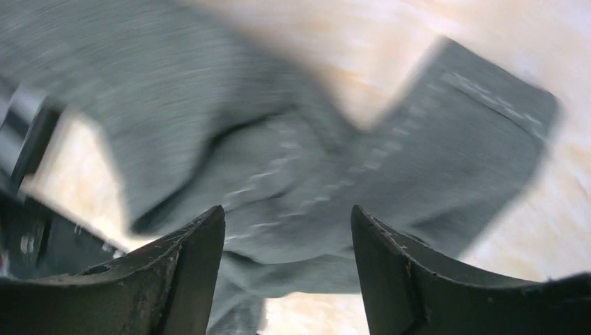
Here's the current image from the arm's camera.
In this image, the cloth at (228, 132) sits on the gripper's left.
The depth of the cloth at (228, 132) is 27.2 centimeters.
